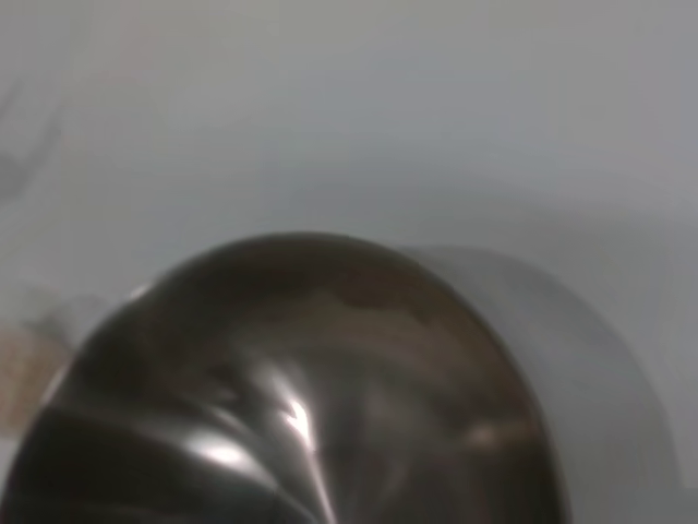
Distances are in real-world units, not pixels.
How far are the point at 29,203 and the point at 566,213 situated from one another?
0.34 m

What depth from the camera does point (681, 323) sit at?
0.952 ft

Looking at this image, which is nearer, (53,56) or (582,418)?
(582,418)

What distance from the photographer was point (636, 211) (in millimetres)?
311

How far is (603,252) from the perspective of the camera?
1.015 ft

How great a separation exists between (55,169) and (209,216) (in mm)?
136

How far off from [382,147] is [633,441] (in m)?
0.19

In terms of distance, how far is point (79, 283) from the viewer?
406 mm

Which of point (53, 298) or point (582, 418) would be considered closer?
point (582, 418)

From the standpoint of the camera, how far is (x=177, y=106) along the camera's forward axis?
1.420ft

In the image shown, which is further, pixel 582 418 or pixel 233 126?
pixel 233 126

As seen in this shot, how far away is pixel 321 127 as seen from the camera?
38.8cm

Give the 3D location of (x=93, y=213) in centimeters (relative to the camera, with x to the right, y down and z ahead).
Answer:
(-16.7, -3.2, 42.3)

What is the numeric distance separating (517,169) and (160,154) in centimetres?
22.4

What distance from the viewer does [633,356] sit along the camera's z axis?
29.3cm

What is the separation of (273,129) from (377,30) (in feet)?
0.29

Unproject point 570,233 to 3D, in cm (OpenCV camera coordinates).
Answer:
(10.3, -1.5, 31.8)

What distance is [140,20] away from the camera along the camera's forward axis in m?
0.48

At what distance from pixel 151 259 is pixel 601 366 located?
10.06 inches

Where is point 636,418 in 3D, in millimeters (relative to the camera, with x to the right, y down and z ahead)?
(121, 67, 288)

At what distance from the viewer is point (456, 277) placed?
1.081ft
